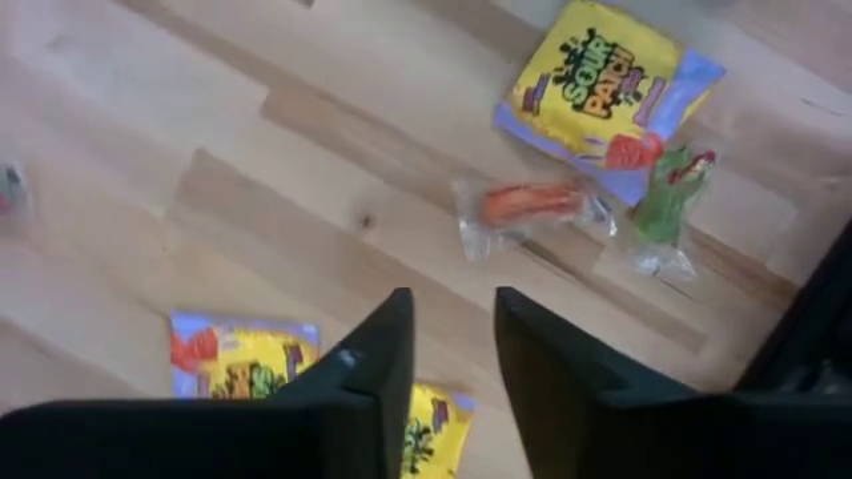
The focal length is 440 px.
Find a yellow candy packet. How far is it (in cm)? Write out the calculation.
Position in the image: (610, 87)
Opposite edges: (536, 51), (673, 134)
Size in pixels = √((673 − 536)² + (134 − 51)²) = 160 px
True size ≈ 7.3 cm
Depth = focal length × true size ÷ size in pixels = 440 × 7.3 ÷ 160 = 20.1 cm
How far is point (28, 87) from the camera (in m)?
0.220
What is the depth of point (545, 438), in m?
0.077
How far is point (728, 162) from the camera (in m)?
0.209
